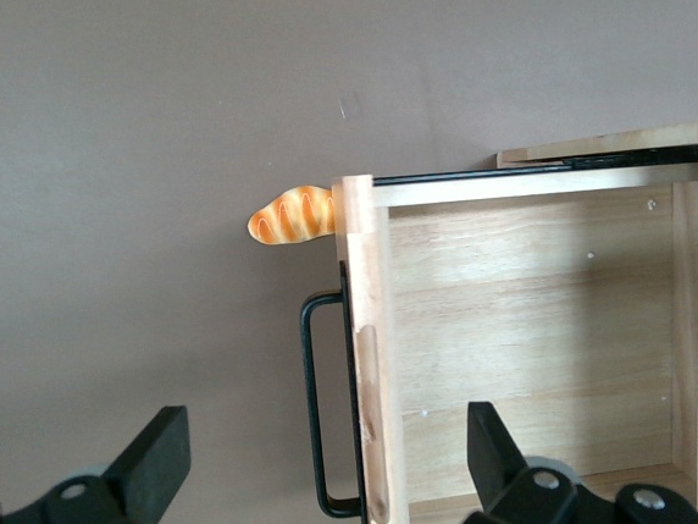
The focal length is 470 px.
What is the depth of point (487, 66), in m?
0.584
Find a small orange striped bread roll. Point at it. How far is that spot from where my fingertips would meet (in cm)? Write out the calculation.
Where the fingertips would meet: at (324, 389), depth ≈ 16.3 cm
Small orange striped bread roll: at (300, 215), depth ≈ 54.1 cm
Forward = object depth − fingertip depth = 54.1 − 16.3 = 37.8 cm
Right of the fingertips ≈ -5.5 cm
Down from the fingertips ≈ -7.8 cm
Straight-line distance = √(forward² + right² + down²) = √(37.8² + (-5.5)² + (-7.8)²) = 39.0 cm
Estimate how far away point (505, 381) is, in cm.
40.5
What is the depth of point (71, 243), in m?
0.552
